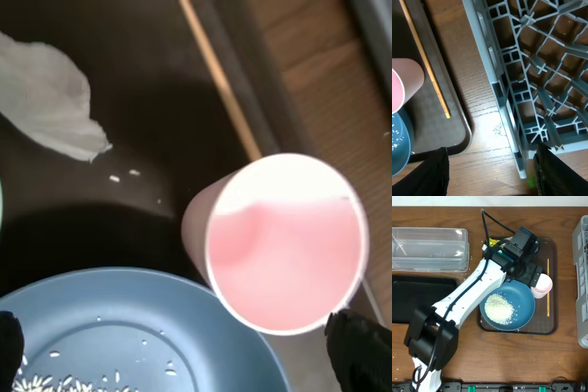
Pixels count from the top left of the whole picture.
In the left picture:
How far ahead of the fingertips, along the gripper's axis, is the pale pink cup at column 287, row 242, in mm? 104
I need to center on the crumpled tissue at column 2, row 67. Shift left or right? left
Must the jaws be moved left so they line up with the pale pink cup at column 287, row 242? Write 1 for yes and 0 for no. 0
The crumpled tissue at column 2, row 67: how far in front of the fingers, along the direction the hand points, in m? 0.139
